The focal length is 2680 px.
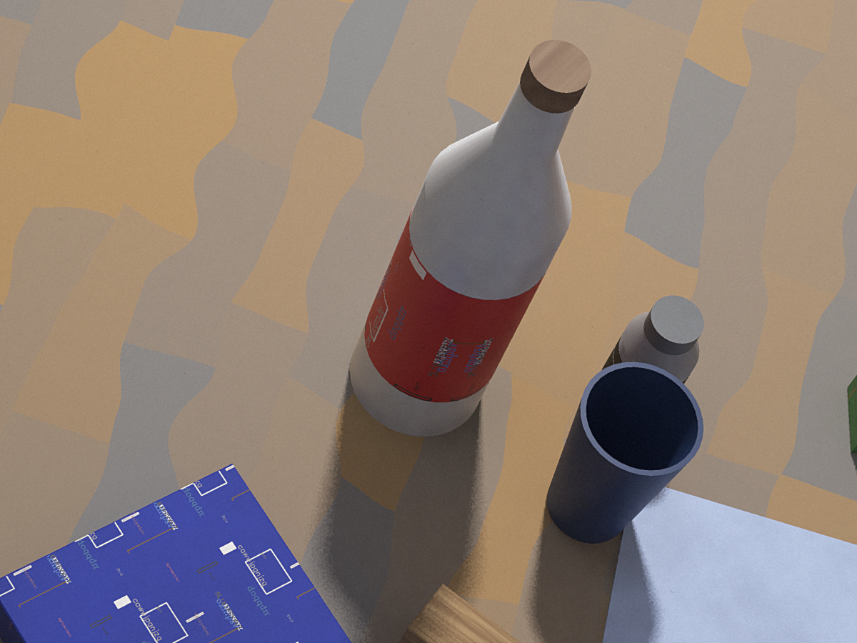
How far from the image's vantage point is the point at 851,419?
1.547 m

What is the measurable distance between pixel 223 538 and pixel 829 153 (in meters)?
0.489

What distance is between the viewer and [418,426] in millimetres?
1471

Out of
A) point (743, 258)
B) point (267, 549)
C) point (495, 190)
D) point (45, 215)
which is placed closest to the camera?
point (495, 190)

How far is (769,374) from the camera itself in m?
1.556

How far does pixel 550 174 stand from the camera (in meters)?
1.304

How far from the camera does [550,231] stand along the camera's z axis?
52.25 inches

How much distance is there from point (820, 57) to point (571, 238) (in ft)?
0.758

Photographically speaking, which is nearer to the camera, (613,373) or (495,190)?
(495,190)

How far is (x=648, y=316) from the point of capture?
1450 mm

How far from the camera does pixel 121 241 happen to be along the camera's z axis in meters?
1.500

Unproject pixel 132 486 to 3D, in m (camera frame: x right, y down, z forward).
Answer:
(-0.157, 0.088, 1.425)

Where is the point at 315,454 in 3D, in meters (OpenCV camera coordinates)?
(-0.062, 0.073, 1.460)

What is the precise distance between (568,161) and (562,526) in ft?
0.813

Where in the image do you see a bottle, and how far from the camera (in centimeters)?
(471,256), 132.5 centimeters

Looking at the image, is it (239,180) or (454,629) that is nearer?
(454,629)

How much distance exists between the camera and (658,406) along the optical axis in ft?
4.691

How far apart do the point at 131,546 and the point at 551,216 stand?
10.85 inches
